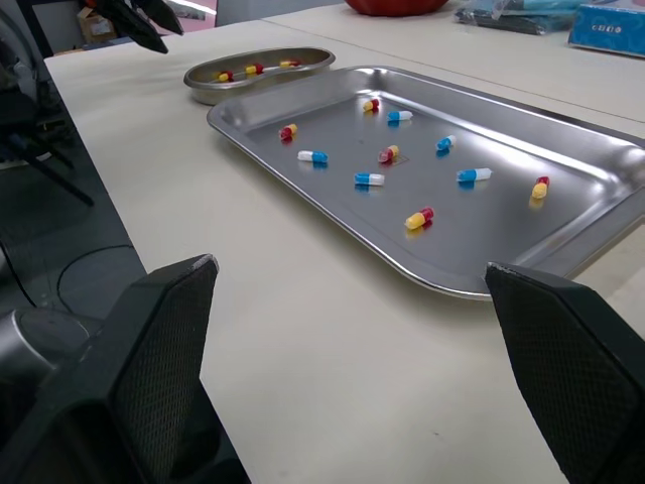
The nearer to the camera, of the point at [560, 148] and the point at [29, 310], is the point at [560, 148].
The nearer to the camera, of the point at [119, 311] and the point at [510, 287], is the point at [119, 311].
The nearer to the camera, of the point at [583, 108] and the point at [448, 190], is the point at [448, 190].
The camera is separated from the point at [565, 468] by 7 cm.
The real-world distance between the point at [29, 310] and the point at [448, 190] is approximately 38 cm.
